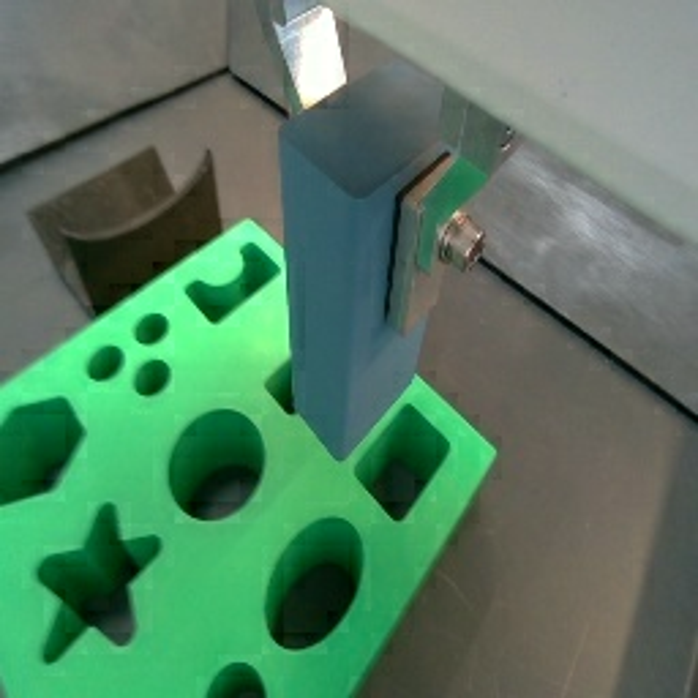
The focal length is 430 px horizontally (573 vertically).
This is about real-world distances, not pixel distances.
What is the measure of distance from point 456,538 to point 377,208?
0.20 m

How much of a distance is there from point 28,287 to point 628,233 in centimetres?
50.7

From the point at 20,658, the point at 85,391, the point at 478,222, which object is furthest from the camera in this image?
the point at 478,222

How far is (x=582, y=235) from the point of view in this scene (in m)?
0.37

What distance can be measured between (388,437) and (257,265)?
5.83 inches

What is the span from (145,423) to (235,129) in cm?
34.9

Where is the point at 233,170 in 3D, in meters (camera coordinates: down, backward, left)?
(-0.148, -0.464, 0.117)

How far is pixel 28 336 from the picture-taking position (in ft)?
1.09

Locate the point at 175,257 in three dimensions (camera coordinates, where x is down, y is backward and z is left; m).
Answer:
(-0.060, -0.358, 0.139)

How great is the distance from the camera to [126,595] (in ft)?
0.79

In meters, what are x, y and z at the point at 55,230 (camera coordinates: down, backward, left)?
(-0.079, -0.363, 0.245)

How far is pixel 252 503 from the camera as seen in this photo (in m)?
0.23

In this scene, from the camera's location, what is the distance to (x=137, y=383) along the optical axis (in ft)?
0.86

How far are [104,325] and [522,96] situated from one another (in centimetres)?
27.9

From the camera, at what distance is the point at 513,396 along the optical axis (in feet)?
1.09

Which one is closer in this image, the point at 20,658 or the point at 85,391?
the point at 20,658

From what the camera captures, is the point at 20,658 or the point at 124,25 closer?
the point at 20,658

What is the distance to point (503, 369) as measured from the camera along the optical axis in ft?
1.14

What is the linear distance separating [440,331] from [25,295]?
35.0cm

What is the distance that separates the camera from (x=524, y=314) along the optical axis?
0.38 metres

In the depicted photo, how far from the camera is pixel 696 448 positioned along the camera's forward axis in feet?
1.05

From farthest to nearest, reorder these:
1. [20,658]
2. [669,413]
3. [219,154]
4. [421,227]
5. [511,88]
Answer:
[219,154] > [669,413] > [20,658] > [421,227] > [511,88]

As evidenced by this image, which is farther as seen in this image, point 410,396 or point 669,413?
point 669,413
